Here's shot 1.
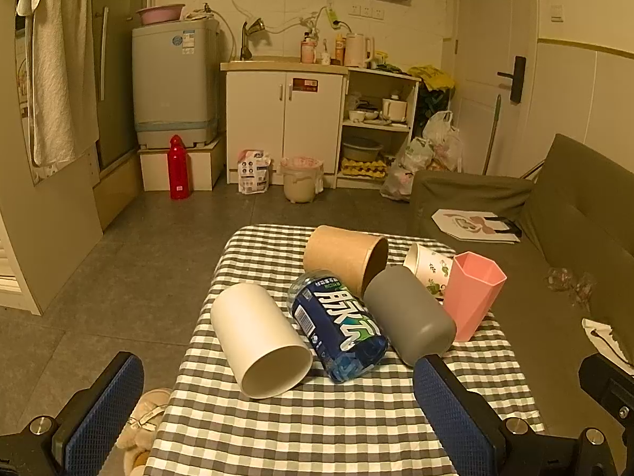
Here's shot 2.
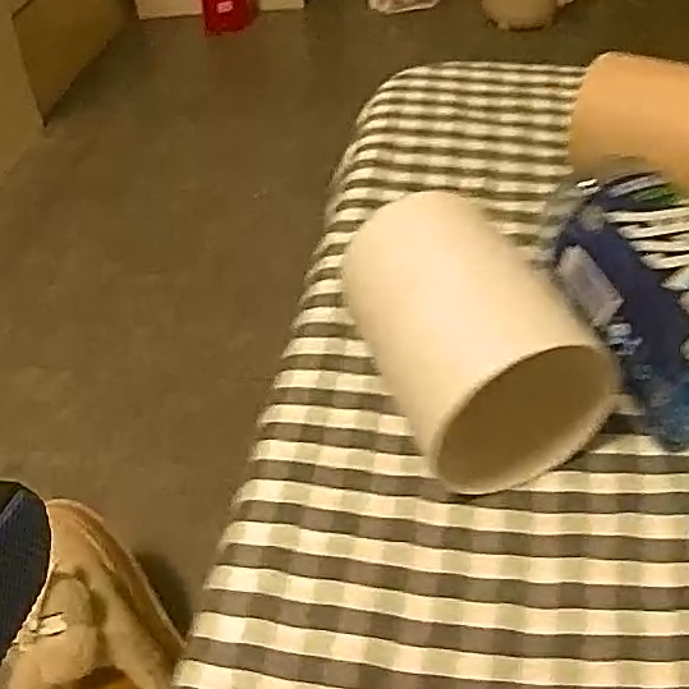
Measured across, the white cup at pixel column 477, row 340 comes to 2.6 inches.
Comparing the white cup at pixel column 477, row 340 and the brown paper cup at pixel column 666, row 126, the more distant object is the brown paper cup.
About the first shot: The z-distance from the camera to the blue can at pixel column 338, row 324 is 11.5 inches.
